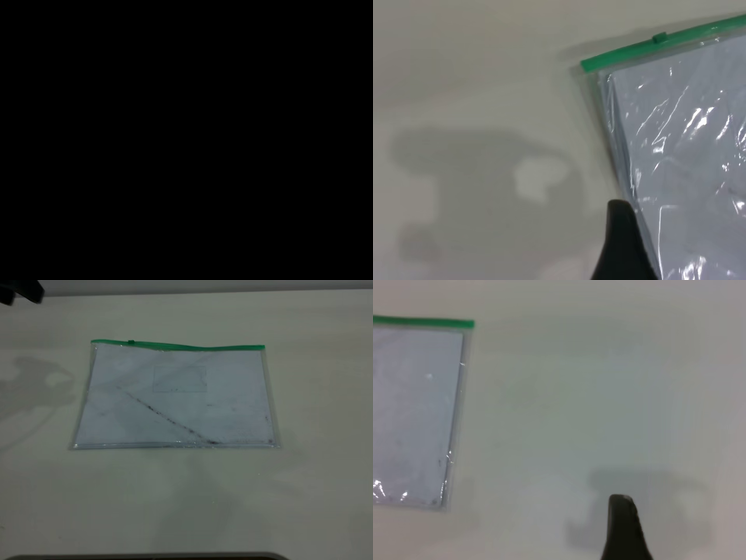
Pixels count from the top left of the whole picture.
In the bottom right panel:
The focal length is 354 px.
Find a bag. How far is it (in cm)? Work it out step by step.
Location: (414, 409)
Edge pixels: (406, 505), (418, 329)
Apparent size = sqrt((418 - 406)^2 + (505 - 329)^2) = 176 px
Physical size: about 22.1 cm
Distance from the camera = focal length * physical size / apparent size = 354 * 22.1 / 176 = 44.5 cm
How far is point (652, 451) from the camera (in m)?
0.423
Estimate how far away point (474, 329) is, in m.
0.462
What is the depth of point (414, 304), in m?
0.471
